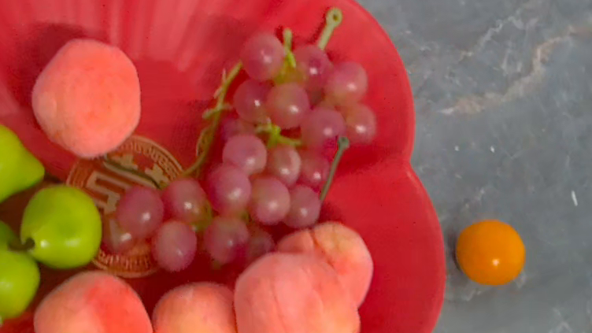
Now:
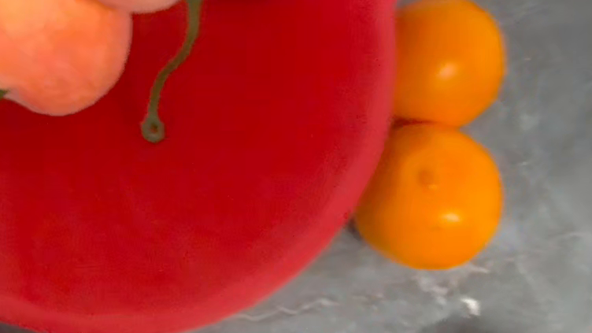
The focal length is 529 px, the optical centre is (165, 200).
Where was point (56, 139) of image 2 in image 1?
out of view
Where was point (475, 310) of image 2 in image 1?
out of view
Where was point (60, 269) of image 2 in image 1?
out of view
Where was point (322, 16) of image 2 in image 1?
out of view
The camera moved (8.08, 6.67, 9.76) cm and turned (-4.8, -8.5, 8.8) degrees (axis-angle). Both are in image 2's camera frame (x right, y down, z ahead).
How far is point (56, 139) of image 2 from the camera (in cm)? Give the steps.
Match in image 1: out of view, so can't triangulate
Depth ≈ 12.0 cm
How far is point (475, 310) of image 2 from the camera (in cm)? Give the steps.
Match in image 1: out of view, so can't triangulate
Depth ≈ 14.6 cm
